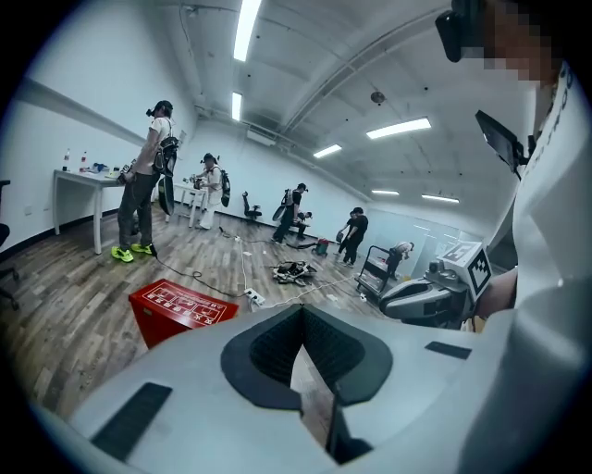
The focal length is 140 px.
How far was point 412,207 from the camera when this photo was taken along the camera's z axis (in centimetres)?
479.8

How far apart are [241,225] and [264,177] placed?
1.975 meters

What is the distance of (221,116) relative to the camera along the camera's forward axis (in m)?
3.360

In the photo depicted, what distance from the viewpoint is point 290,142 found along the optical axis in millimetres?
4244

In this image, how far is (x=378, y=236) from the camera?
5745 millimetres

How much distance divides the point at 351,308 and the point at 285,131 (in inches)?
208.34

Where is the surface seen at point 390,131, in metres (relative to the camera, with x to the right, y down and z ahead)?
(1.607, -1.858, 1.879)

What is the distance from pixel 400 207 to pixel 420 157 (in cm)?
246.6

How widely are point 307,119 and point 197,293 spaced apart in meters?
4.742

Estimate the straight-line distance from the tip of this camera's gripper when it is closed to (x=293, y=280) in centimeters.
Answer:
185.5

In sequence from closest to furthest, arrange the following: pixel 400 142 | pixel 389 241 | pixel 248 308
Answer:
pixel 248 308, pixel 400 142, pixel 389 241

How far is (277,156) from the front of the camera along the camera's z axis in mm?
4704

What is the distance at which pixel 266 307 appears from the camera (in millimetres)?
1236

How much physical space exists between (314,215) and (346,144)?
2888mm

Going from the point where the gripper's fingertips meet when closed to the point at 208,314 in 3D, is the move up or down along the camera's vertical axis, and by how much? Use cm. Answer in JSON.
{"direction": "down", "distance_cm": 20.4}

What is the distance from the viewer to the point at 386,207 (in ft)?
18.694

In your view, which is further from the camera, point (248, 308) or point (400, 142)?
point (400, 142)

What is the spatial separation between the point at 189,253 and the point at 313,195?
478.3cm

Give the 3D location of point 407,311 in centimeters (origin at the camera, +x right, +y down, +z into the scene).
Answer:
(15.3, 10.7, 15.6)

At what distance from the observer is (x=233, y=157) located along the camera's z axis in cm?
415.4

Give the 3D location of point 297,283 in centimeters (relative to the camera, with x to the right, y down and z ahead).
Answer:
(-3.8, 66.0, 189.2)

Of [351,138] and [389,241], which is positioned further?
[389,241]

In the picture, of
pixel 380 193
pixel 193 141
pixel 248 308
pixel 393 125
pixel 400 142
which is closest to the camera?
pixel 248 308

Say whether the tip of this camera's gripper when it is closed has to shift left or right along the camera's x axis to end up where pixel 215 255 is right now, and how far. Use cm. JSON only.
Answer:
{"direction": "left", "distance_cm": 119.4}

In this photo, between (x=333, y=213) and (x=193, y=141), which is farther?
(x=333, y=213)

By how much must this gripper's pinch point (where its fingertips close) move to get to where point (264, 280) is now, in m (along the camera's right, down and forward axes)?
(-0.461, 0.495, 1.576)

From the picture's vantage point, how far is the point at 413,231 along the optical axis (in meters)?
4.615
